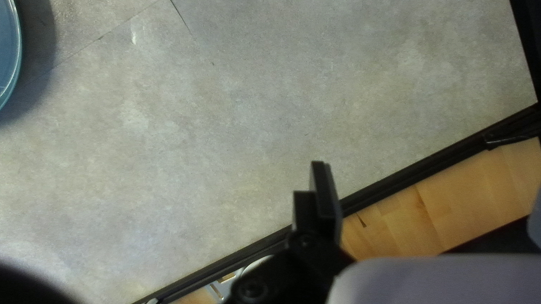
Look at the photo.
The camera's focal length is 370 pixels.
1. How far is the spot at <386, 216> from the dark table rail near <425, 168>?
About 84 millimetres, straight-line.
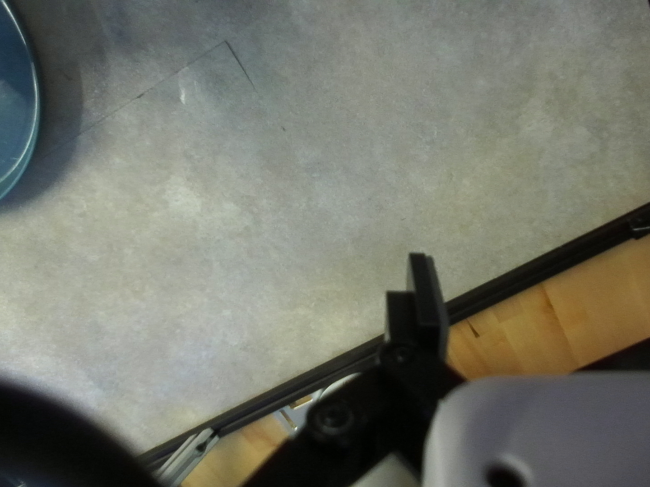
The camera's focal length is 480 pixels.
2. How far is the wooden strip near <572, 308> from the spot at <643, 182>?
About 138 millimetres, straight-line.
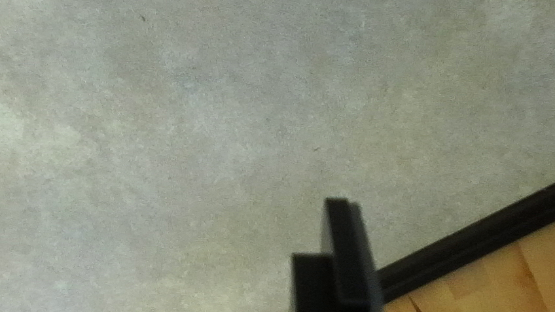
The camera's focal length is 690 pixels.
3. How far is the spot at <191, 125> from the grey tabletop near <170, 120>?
About 13 millimetres, straight-line.
